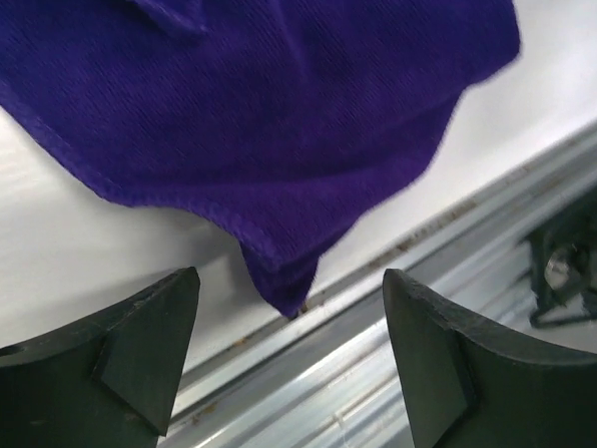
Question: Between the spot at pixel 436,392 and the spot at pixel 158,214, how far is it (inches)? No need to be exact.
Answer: 4 inches

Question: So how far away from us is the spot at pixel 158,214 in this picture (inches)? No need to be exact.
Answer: 6 inches

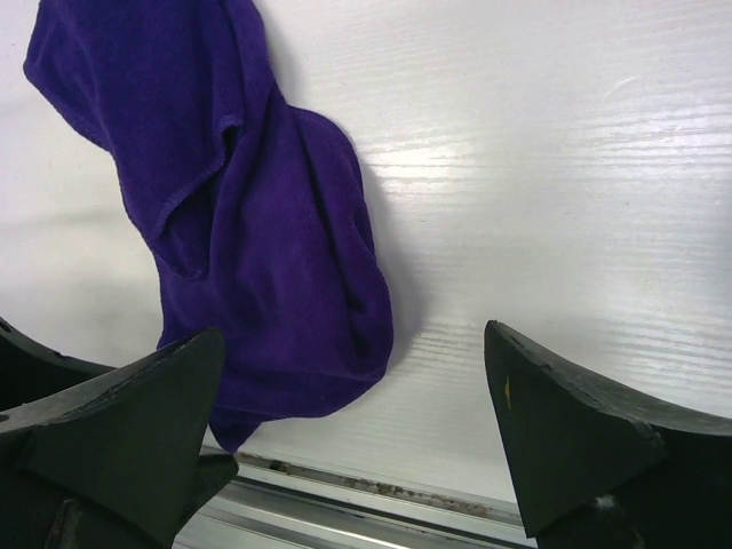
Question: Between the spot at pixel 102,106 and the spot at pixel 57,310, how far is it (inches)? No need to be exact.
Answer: 8 inches

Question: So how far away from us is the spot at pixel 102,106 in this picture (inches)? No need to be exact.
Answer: 9 inches

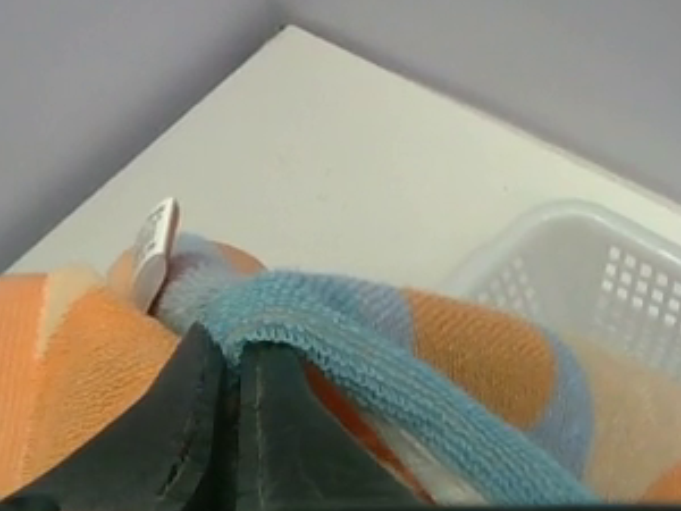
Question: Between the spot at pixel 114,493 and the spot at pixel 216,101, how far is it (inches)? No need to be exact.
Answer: 30 inches

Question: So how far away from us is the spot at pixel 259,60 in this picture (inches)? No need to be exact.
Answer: 33 inches

